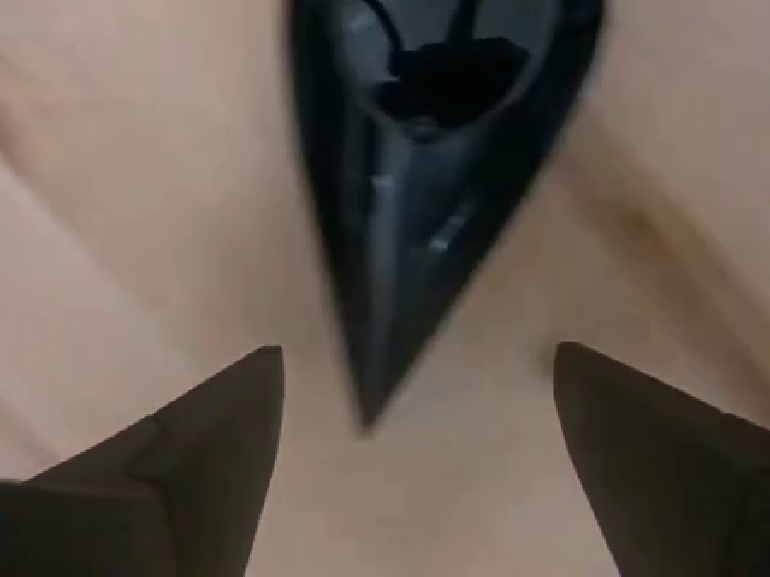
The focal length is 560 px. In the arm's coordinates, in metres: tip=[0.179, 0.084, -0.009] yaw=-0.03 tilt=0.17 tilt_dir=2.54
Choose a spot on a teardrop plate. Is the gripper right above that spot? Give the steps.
Teardrop plate: pixel (428, 117)
Going straight down, the gripper lands at: (426, 358)
Error right in the picture: about 0.000 m
Error up in the picture: about 0.047 m
Picture right, in the arm's axes = (cos(yaw), sin(yaw)) = (cos(-0.03), sin(-0.03)) = (1.000, -0.030)
Picture up, in the arm's axes = (-sin(yaw), cos(yaw)) = (0.030, 1.000)
Move = error right * picture right + error up * picture up = 0.000 * (1.000, -0.030) + 0.047 * (0.030, 1.000) = (0.001, 0.047) m
New position = tip + move = (0.179, 0.084) + (0.001, 0.047) = (0.180, 0.131) m
Length of the move = sqrt(0.001^2 + 0.047^2) = 0.047 m
Lined up (within 0.02 m)? 0.047 >= 0.02, so no
